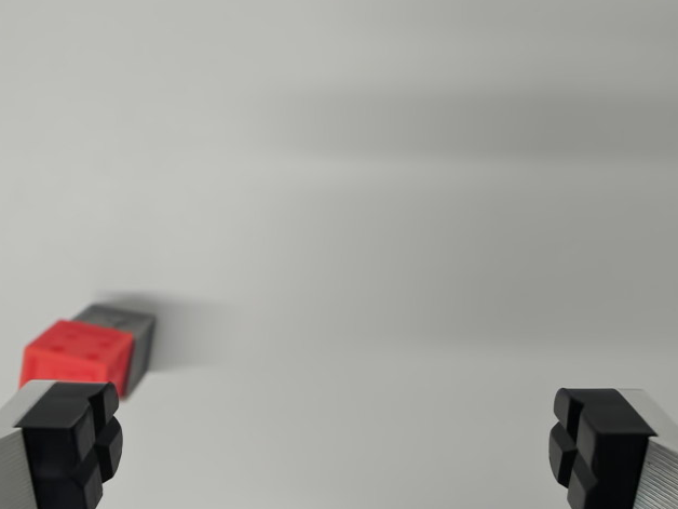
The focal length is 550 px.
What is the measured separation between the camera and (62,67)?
0.427 metres

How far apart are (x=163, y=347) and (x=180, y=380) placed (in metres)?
0.034

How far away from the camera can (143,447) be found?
49.2 centimetres

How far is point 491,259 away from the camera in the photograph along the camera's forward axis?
1.530 ft

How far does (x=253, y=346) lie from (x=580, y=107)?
0.337 m

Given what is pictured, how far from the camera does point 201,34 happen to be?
425 mm

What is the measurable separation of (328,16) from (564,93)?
0.197 metres

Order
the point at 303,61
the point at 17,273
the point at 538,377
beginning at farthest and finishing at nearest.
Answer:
the point at 538,377, the point at 17,273, the point at 303,61

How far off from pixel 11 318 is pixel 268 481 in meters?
0.263

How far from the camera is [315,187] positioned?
1.477 ft

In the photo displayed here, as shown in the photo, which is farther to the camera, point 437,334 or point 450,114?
point 437,334

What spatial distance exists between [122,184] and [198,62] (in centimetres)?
11.4

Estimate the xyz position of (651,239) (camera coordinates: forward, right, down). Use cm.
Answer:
(46.6, 26.7, -1.3)

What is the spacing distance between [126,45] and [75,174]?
109mm

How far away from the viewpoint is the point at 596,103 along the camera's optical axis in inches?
17.42

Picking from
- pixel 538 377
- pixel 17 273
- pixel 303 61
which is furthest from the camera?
pixel 538 377

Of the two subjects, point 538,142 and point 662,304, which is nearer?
point 538,142

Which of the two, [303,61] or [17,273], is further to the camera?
[17,273]

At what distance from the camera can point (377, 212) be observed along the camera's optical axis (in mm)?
456

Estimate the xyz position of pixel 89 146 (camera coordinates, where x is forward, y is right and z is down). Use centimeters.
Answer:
(43.9, -19.8, -8.6)

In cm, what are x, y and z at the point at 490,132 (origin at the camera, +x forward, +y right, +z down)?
(44.5, 12.4, -9.9)

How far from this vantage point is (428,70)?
43.4 centimetres

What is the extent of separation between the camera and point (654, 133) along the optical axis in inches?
17.66
